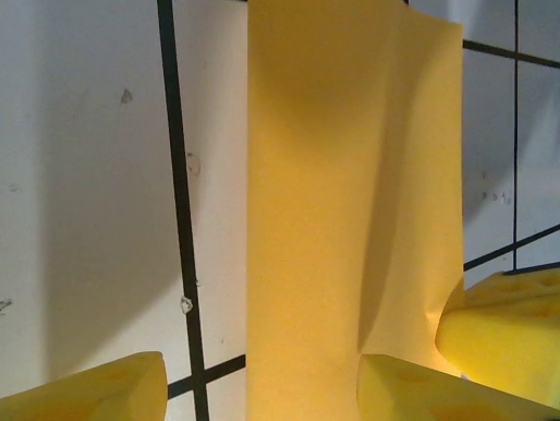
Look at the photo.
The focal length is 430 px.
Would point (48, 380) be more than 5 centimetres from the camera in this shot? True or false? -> true
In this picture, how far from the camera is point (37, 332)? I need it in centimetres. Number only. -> 8.5
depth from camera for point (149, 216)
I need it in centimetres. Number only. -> 10.0
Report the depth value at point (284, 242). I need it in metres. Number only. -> 0.121
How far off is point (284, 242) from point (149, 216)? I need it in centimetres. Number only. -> 3.9
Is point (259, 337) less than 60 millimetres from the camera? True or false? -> false
